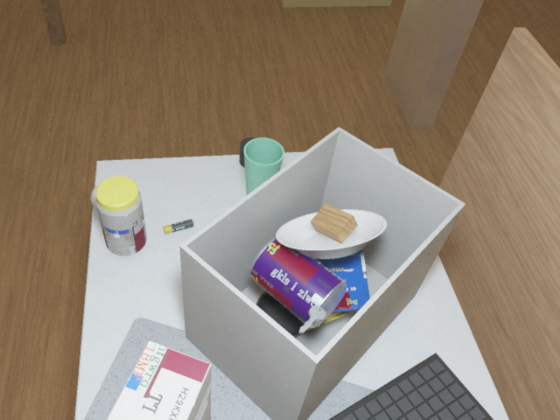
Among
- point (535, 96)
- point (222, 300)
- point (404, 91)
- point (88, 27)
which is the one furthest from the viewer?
point (88, 27)

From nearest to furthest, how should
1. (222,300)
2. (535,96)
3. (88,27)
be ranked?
(222,300)
(535,96)
(88,27)

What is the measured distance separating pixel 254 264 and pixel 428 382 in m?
0.291

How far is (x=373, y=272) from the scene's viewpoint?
0.877 metres

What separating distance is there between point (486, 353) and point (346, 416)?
478 millimetres

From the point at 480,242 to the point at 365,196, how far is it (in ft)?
1.255

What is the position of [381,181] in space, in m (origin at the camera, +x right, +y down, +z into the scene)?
(0.140, -0.040, 0.763)

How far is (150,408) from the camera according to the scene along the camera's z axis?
1.343ft

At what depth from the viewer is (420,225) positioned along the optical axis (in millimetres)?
758

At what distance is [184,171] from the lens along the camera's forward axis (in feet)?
3.242

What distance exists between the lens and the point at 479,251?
3.518ft

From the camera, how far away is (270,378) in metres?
0.632

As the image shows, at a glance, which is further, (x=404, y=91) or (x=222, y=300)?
(x=404, y=91)

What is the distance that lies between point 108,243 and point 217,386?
283mm

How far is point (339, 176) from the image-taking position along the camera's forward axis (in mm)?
816

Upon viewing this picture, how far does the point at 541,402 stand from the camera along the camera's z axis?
916mm

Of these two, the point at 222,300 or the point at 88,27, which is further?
the point at 88,27

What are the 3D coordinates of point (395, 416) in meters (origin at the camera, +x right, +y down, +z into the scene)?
(0.149, 0.269, 0.712)

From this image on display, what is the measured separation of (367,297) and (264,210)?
0.625 ft

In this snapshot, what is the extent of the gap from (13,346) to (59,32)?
4.973 feet

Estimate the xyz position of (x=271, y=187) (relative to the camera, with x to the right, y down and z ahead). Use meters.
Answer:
(-0.011, -0.029, 0.696)

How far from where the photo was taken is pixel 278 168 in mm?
892
